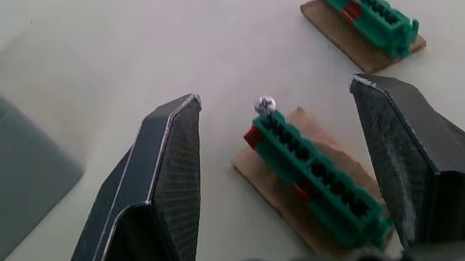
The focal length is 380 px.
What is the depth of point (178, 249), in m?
0.068
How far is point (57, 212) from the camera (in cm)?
12.4
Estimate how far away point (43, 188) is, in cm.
12.3
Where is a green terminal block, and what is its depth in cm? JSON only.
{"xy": [355, 217], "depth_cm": 9.5}
